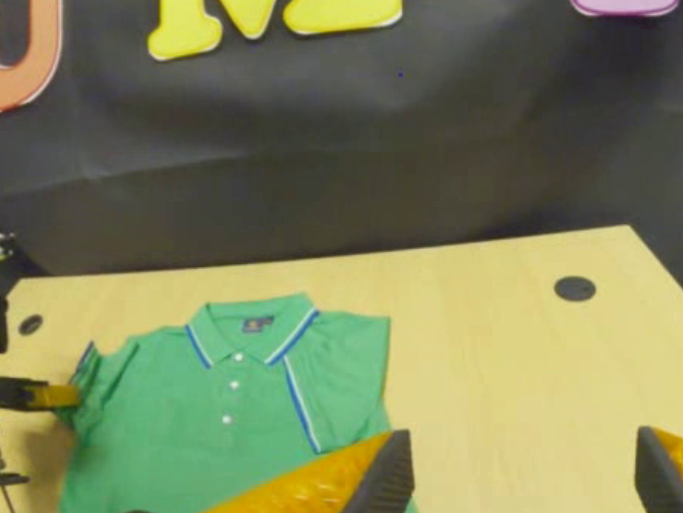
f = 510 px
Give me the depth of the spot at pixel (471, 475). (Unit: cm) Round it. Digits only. 38
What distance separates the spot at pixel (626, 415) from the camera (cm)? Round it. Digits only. 38
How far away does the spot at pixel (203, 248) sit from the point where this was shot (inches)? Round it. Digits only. 31
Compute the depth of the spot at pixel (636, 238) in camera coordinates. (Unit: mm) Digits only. 636
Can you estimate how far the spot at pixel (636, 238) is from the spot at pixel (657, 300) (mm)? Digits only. 168
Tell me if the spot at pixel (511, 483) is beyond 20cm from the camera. Yes.
